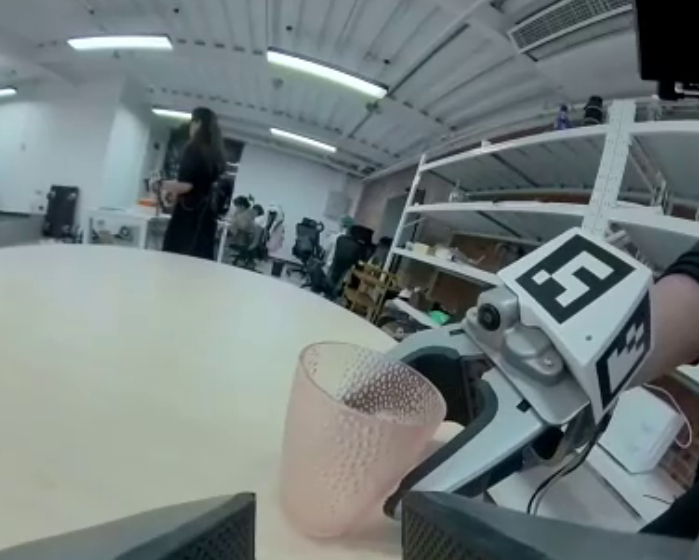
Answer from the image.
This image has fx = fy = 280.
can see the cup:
yes
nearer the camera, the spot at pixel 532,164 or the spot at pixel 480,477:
the spot at pixel 480,477
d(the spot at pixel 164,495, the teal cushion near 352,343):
teal cushion not found
